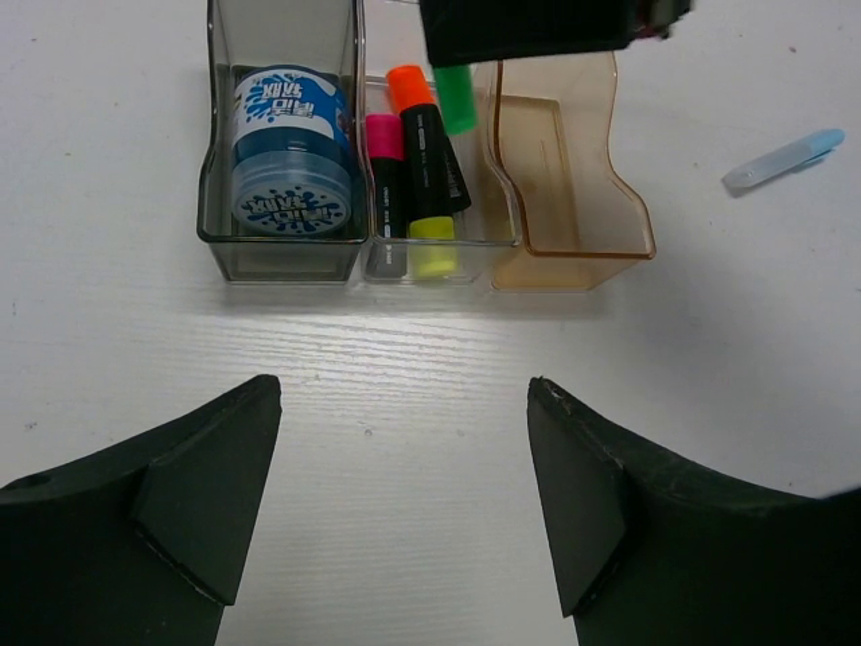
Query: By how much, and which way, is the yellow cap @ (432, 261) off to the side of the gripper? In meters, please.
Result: Looks like 0.011 m right.
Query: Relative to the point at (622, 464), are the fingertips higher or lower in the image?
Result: In the image, the fingertips appear higher than the point at (622, 464).
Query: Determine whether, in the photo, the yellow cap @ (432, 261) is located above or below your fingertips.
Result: The yellow cap @ (432, 261) appears above the fingertips in the photo.
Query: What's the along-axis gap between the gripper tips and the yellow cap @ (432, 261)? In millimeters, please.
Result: Something like 142 mm.
